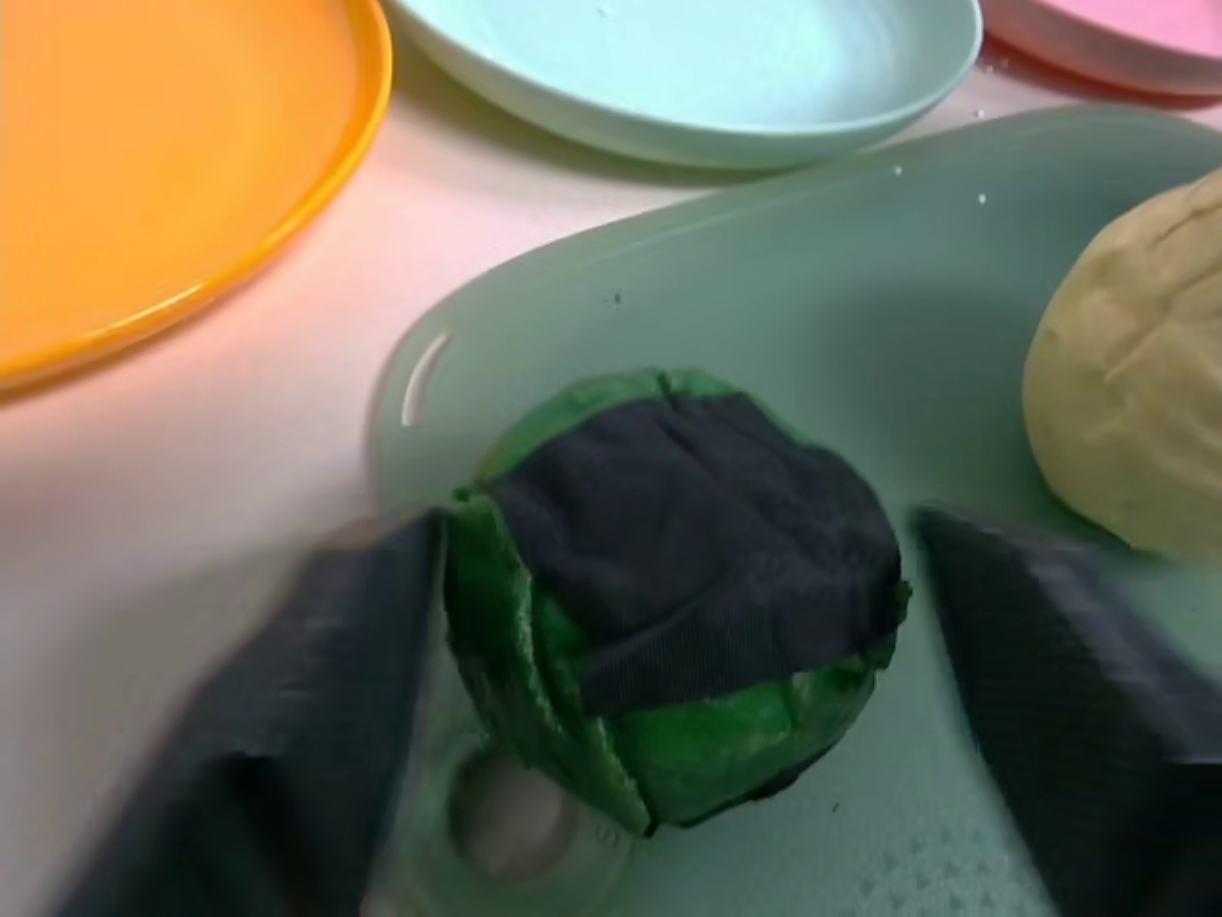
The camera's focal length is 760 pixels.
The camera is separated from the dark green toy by 0.078 m.
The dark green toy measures 0.051 m across.
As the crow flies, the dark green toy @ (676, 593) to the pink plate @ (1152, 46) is 0.278 m.
